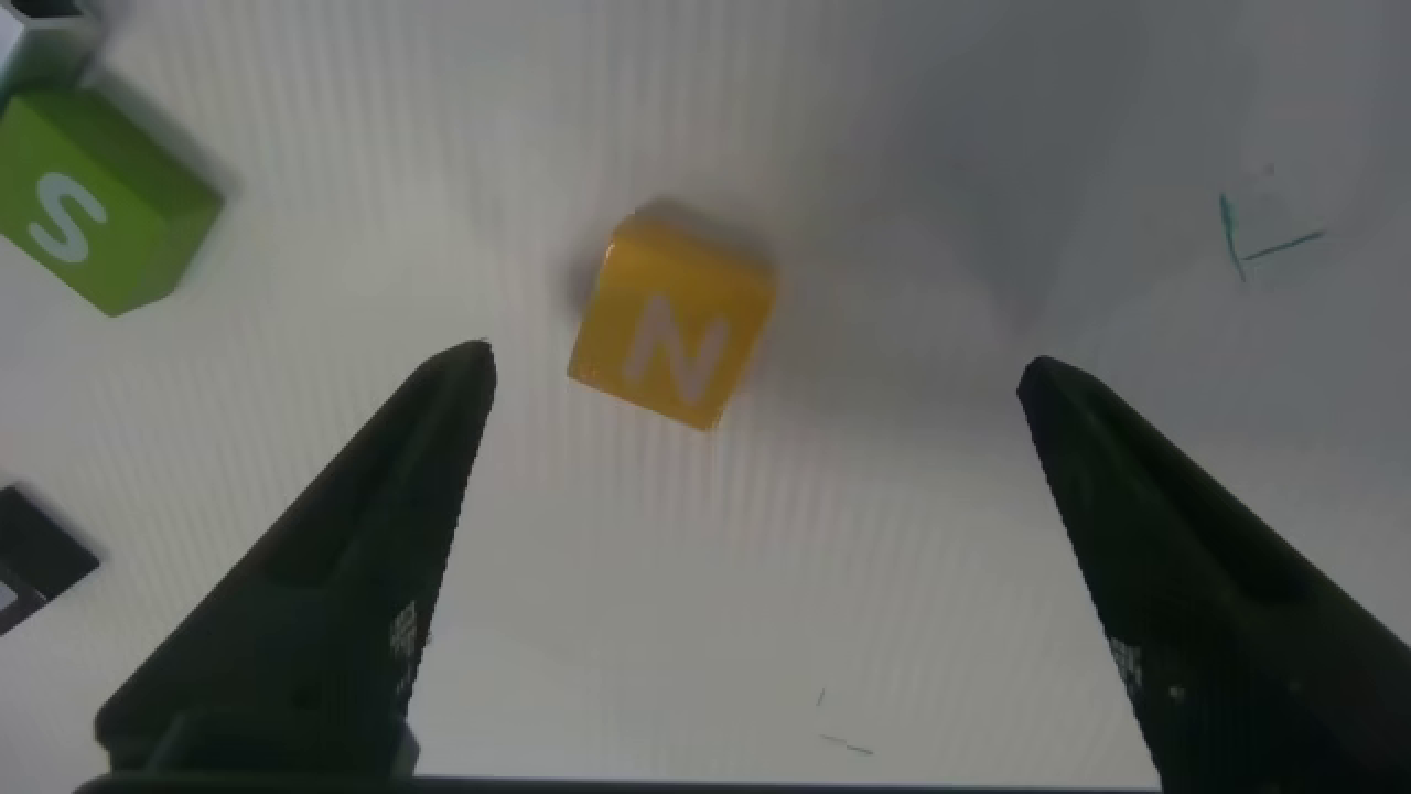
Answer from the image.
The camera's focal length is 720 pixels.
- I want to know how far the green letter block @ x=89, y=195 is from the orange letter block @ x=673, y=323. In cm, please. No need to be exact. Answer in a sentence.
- I get 11 centimetres.
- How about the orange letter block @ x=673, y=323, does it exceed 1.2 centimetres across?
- yes
